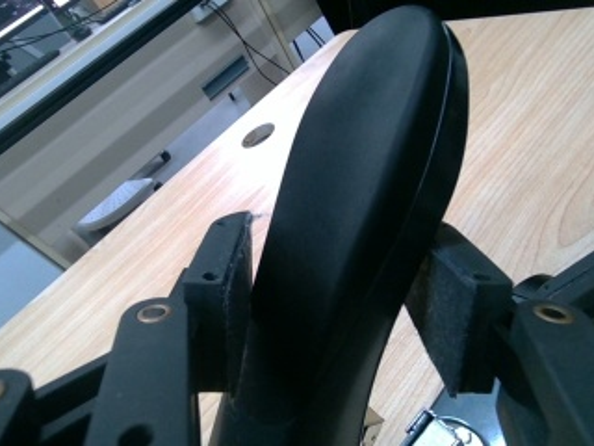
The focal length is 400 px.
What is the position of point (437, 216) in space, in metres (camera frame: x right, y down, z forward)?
(0.028, -0.001, 0.081)

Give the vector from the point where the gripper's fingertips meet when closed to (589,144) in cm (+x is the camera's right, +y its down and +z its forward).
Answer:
(19.2, -6.1, 16.3)

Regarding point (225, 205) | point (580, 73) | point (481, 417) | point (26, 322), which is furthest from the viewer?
point (26, 322)

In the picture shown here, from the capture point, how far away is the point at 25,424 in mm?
51

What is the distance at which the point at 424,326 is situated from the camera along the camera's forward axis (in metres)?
0.09

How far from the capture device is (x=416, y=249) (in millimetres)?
81

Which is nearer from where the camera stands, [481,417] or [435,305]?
[435,305]

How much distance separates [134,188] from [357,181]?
201.4cm

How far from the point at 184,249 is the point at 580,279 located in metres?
0.35

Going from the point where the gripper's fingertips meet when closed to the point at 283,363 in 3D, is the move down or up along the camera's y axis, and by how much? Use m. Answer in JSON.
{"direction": "down", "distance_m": 0.022}

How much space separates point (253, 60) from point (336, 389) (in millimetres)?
1645

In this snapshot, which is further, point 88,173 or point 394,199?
point 88,173

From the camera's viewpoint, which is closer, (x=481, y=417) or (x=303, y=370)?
(x=303, y=370)

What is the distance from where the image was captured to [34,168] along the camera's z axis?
4.206ft

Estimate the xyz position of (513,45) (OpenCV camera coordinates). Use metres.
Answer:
(0.212, -0.174, 0.398)

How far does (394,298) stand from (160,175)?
2139 millimetres

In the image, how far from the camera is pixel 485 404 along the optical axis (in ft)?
0.61

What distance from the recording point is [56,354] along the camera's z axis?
15.86 inches

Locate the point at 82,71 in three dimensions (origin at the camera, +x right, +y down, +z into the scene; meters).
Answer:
(-0.556, -0.392, 1.023)

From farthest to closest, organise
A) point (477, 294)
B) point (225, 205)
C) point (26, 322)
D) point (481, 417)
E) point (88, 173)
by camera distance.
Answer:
point (88, 173)
point (26, 322)
point (225, 205)
point (481, 417)
point (477, 294)

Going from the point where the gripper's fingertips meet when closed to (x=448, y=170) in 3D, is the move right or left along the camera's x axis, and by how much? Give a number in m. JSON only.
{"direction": "right", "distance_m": 0.022}

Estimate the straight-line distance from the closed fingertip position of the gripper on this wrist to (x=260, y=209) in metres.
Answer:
0.30

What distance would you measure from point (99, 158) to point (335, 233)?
1.53 meters

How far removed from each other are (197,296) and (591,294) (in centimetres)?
16.5

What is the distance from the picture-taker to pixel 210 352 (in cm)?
7.6

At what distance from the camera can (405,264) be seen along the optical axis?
8.1 cm

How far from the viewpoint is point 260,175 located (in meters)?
0.45
